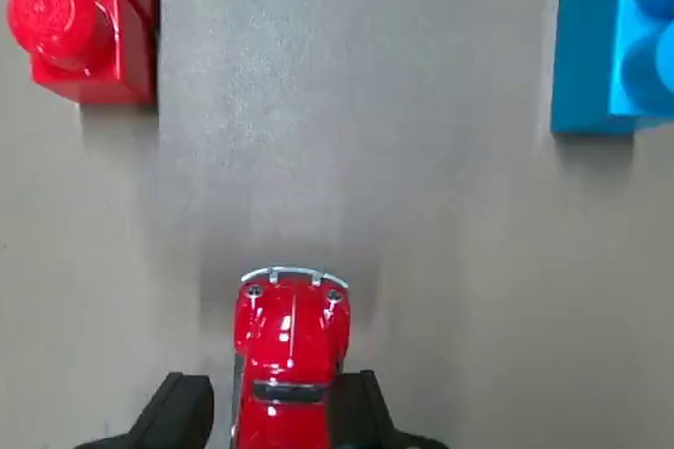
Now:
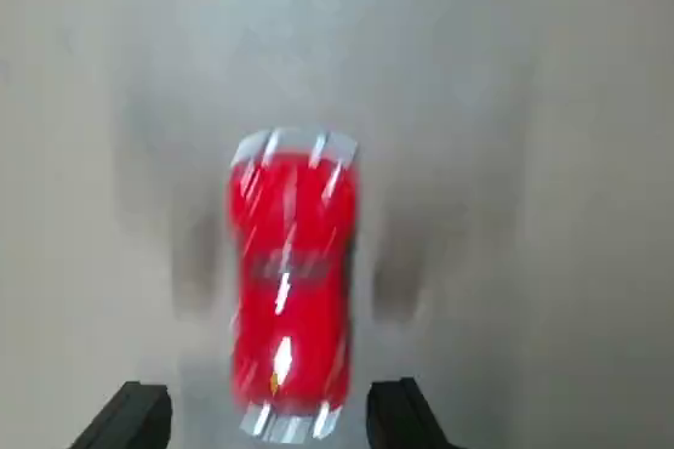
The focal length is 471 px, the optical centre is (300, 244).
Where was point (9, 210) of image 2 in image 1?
out of view
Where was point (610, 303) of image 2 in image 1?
out of view
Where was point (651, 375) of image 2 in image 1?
out of view
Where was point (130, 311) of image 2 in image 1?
out of view
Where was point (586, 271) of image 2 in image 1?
out of view
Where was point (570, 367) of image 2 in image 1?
out of view
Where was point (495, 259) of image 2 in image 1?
out of view
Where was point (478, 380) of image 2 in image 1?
out of view
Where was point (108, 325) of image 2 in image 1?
out of view
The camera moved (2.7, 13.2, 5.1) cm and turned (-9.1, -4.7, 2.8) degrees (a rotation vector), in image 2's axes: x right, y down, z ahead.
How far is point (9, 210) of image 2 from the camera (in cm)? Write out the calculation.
In image 1: out of view, so can't triangulate
Estimated depth ≈ 18.6 cm
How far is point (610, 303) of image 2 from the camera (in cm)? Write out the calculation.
In image 1: out of view, so can't triangulate
Estimated depth ≈ 18.3 cm
